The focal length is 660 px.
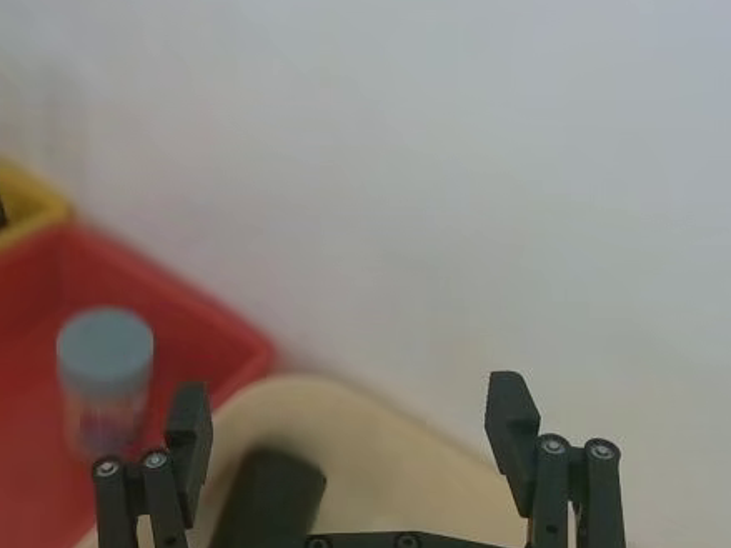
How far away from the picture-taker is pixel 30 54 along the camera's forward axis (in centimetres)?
39.3

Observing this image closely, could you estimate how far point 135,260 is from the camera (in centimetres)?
40.6

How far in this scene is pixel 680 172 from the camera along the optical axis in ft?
0.816

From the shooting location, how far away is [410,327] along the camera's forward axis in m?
0.353

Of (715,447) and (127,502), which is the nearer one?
(127,502)

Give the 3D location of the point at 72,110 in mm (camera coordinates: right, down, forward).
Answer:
(-184, -103, 398)

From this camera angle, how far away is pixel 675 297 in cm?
27.3

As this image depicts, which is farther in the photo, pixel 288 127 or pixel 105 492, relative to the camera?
pixel 288 127

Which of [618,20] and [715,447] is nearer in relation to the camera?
[618,20]

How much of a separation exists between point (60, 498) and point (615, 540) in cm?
30.7

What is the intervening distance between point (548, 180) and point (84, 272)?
0.296 meters

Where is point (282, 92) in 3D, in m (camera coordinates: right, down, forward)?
(-0.042, -0.091, 0.326)

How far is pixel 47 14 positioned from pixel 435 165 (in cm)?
25.3

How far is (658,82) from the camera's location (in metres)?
0.238

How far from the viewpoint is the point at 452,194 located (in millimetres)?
305

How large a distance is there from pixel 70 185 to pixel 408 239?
244mm

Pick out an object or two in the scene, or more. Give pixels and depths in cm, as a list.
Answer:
- garbage bag (260, 495): 34.6 cm

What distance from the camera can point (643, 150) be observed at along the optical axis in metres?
0.252
